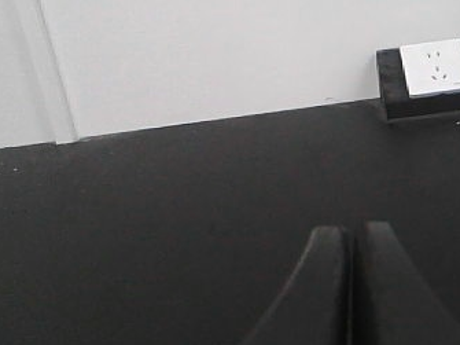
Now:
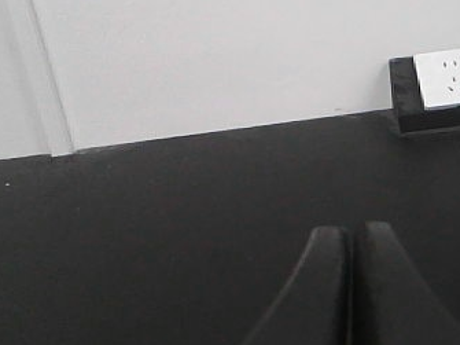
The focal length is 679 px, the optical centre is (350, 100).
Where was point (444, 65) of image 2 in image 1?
[428, 55]
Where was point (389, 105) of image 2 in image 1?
[376, 93]
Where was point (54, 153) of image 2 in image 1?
[58, 141]
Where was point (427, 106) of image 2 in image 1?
[412, 94]
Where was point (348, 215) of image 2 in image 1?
[337, 195]
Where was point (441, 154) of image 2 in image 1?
[425, 139]
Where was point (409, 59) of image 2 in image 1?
[396, 50]
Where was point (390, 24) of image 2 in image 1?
[378, 17]
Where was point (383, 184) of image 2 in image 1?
[370, 167]
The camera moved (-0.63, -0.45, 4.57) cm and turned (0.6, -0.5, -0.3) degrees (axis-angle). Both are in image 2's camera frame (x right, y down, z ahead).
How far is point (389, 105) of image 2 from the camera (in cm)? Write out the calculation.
In image 1: (376, 93)
Lens distortion: small
Without the rotation = (376, 93) rotated by (-0.6, 0.5, 0.3) degrees = (382, 100)
Shift in x = 382 - 389 = -7 px, too small to triangulate
Depth by eye ≈ 89.4 cm
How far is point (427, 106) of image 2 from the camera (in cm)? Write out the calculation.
In image 1: (412, 94)
Lens distortion: small
Without the rotation = (412, 94) rotated by (-0.6, 0.5, 0.3) degrees = (418, 101)
Shift in x = 418 - 427 = -9 px, too small to triangulate
Depth by eye ≈ 80.5 cm
